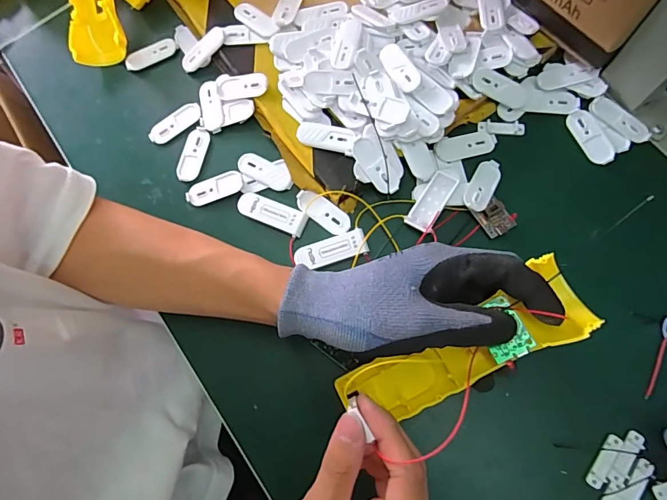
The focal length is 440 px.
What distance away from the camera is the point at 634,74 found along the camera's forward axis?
32.8 centimetres

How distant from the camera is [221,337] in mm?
358

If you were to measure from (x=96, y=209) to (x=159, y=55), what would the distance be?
0.181 m

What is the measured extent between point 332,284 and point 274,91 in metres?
0.193

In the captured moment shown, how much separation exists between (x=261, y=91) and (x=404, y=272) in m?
0.216

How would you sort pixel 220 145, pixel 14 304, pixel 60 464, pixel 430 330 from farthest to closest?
pixel 220 145 → pixel 60 464 → pixel 14 304 → pixel 430 330

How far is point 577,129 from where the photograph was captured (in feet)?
1.152

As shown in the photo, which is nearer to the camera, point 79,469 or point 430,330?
point 430,330

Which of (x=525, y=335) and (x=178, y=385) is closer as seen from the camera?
(x=525, y=335)

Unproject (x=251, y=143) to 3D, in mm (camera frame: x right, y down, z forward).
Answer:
(-70, -91, 378)

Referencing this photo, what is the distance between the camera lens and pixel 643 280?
0.317 metres

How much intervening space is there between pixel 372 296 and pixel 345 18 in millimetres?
258

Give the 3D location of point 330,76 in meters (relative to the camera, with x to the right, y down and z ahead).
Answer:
(-0.003, -0.139, 0.352)

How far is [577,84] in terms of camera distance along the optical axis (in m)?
0.351

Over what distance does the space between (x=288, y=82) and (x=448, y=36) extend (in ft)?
0.451

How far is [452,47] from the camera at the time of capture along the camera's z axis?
35.5 centimetres

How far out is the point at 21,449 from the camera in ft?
0.907

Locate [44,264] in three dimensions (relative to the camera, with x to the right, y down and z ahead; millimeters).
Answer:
(-201, 10, 306)

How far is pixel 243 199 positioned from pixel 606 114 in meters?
0.298

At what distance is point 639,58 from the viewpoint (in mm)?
319

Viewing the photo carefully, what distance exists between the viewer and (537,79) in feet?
1.183

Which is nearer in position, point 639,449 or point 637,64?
point 639,449

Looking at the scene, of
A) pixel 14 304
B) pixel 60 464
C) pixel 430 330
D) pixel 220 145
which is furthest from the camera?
pixel 220 145
